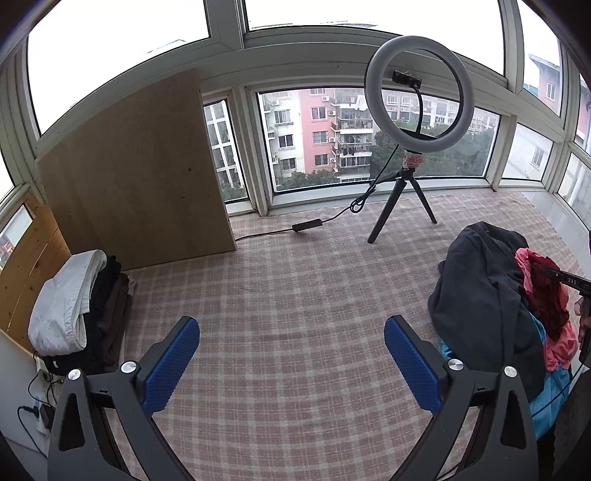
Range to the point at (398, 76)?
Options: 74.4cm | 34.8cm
34.8cm
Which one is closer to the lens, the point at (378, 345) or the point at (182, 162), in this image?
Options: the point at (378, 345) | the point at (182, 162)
the point at (378, 345)
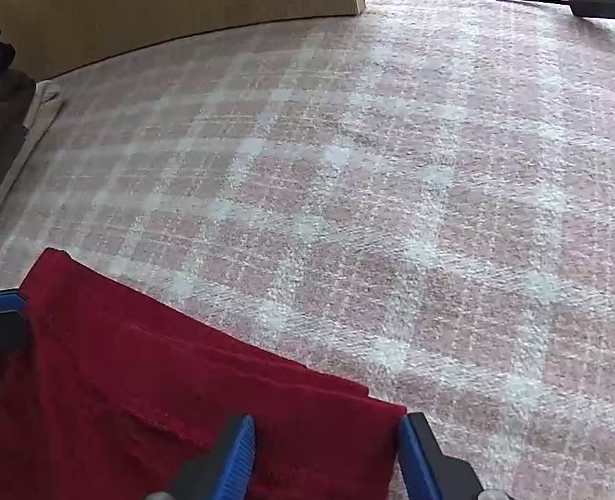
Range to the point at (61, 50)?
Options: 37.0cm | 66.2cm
37.0cm
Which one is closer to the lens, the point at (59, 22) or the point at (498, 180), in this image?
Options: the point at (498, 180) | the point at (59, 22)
the point at (498, 180)
